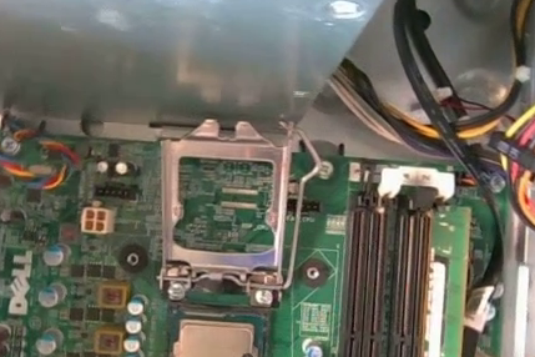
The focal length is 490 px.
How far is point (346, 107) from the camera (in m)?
0.221
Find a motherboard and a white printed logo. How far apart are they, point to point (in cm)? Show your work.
Motherboard: at (81, 350), depth ~ 20.7 cm
White printed logo: at (23, 262), depth ~ 20.8 cm
Offset in the image plane ~ 4.4 cm
Depth offset = 20.8 - 20.7 = 0.1 cm
Distance = sqrt(offset in the image plane**2 + depth offset**2) = sqrt(4.4**2 + 0.1**2) = 4.4 cm
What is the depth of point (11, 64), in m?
0.134
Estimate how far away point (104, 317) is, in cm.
20.7
